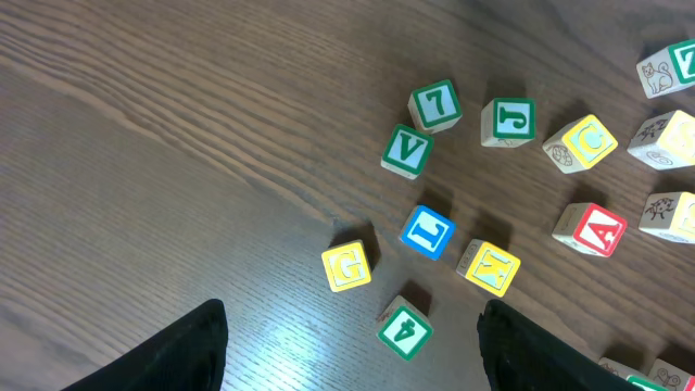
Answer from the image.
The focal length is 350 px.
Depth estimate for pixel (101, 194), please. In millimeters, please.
302

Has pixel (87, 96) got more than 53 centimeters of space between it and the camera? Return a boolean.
False

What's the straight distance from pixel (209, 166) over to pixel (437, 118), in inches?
7.5

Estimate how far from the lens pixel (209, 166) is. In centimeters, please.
29.7

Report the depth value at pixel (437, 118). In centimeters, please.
25.7

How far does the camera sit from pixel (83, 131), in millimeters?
306

